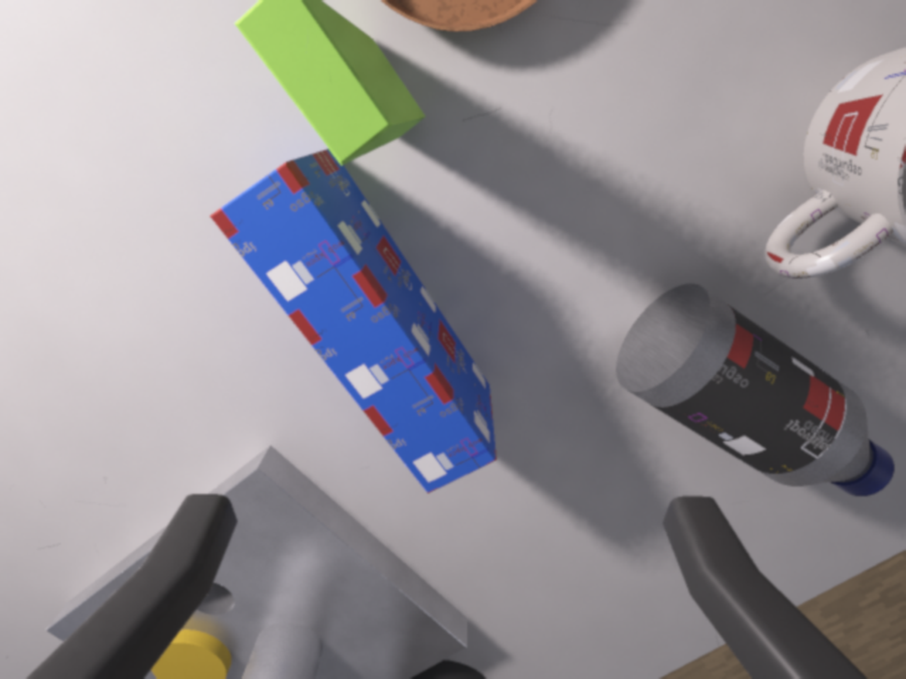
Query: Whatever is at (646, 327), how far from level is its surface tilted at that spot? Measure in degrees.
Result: 90°.
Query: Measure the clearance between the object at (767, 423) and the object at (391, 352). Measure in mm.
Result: 65 mm.
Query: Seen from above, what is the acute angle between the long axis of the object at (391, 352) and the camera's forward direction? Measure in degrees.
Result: 34°.
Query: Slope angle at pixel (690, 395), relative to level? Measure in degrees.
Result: 20°.
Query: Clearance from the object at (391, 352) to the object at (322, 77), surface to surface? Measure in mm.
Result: 28 mm.
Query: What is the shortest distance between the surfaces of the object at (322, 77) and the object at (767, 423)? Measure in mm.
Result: 146 mm.
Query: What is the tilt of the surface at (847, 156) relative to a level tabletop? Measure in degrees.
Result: 83°.
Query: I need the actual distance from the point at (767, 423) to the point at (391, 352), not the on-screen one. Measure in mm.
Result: 171 mm.
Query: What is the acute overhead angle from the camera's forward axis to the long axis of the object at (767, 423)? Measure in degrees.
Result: 60°.
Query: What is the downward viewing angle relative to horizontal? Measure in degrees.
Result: 66°.
